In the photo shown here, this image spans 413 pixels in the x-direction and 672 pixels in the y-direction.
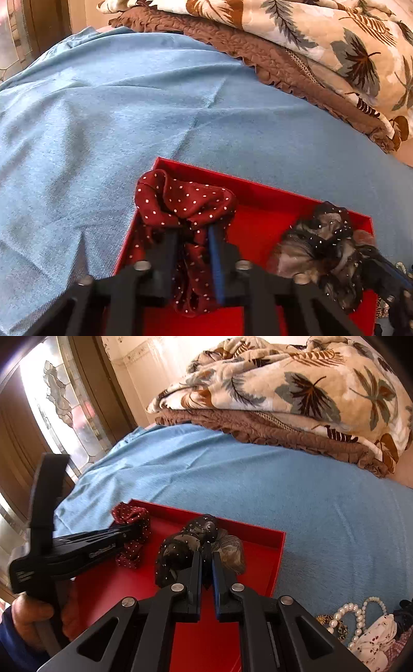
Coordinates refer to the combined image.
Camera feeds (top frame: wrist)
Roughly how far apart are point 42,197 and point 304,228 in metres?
0.23

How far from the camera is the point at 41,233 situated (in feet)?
0.36

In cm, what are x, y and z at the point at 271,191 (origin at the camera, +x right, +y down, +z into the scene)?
(5.1, 1.8, 14.3)

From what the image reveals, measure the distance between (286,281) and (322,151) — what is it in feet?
0.79

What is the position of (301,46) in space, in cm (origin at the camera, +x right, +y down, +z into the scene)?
(17.4, -22.0, 25.9)

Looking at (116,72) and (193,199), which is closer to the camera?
(193,199)

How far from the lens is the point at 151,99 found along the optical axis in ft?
0.74

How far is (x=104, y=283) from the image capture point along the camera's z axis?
0.06 m

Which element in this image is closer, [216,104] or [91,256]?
[91,256]

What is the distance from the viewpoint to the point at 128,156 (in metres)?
0.17

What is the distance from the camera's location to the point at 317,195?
19.6 cm

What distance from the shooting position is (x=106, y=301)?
55 mm

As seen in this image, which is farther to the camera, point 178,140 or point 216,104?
point 216,104

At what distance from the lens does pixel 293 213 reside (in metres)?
0.16

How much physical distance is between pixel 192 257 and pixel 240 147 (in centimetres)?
13.9

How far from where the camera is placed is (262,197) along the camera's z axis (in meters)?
0.15

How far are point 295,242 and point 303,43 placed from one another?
32.5cm
